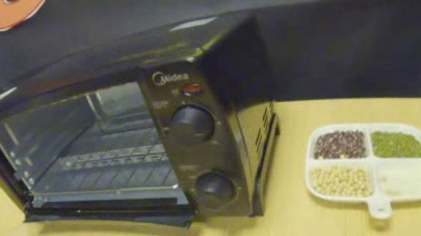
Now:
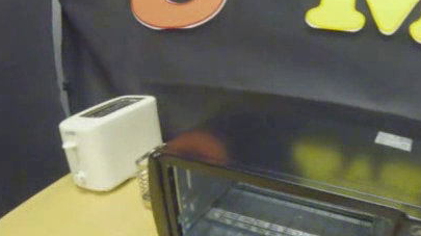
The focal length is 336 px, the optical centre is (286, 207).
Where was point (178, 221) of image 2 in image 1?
[17, 178]
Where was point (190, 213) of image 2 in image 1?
[29, 167]
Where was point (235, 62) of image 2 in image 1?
[73, 27]
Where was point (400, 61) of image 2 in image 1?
out of view
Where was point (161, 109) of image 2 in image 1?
hidden
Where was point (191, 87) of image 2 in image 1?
[48, 65]
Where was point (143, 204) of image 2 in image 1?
hidden
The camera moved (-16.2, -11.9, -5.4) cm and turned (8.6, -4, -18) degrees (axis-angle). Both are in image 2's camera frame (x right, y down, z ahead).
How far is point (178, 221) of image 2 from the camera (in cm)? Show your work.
Same point in image 1: (17, 178)
Lens distortion: too large to triangulate
Depth by eye ≈ 42.3 cm
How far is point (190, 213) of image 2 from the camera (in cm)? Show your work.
Same point in image 1: (29, 167)
Lens distortion: too large to triangulate
Depth by eye ≈ 44.9 cm
